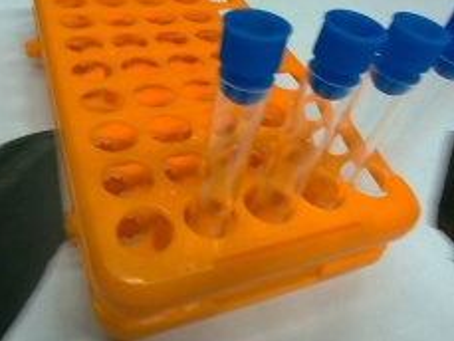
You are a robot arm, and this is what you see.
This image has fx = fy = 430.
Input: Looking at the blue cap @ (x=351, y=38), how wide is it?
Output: 1.4cm
